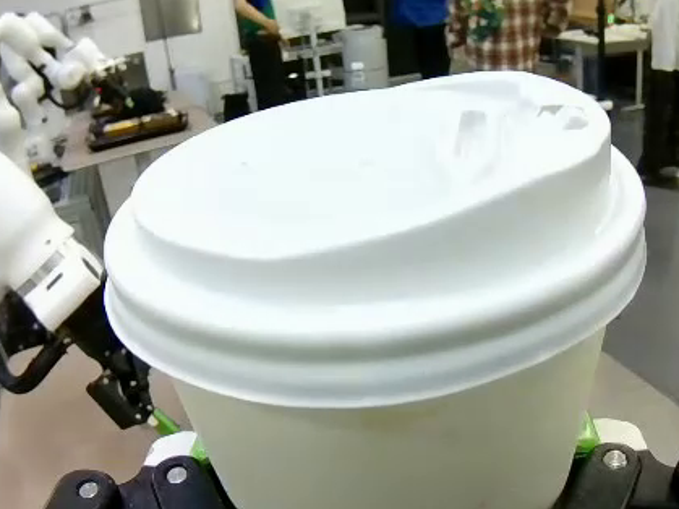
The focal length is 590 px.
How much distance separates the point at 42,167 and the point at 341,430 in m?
2.669

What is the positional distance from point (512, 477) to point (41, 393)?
2.913 ft

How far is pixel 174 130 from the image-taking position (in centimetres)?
210.0

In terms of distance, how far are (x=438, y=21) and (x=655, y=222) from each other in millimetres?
2351

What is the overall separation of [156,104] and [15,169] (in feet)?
6.142

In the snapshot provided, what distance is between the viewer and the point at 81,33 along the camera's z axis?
548.1 cm

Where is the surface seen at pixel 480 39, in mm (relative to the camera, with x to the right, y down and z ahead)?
(605, -922, 2382)

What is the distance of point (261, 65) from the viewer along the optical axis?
13.966 feet

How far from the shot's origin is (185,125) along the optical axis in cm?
209.5

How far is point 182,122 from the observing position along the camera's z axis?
2.096m

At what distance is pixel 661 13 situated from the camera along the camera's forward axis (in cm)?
289.0

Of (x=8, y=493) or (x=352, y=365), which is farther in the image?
(x=8, y=493)

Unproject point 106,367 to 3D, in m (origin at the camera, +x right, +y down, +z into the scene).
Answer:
(-0.232, 0.113, 0.550)

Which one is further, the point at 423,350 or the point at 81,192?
the point at 81,192

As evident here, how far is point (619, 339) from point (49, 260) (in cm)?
216.0

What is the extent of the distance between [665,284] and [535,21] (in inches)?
52.15

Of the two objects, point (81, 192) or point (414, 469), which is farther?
point (81, 192)

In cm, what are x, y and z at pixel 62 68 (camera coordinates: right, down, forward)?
(-107.1, -69.9, 202.4)

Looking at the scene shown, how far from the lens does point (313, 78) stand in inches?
200.14

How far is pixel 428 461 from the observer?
7.5cm

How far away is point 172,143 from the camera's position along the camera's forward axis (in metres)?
1.965

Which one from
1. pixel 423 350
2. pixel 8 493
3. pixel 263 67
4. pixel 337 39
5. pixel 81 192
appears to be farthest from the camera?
pixel 337 39

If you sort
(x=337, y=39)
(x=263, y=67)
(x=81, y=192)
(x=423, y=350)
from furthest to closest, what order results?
1. (x=337, y=39)
2. (x=263, y=67)
3. (x=81, y=192)
4. (x=423, y=350)
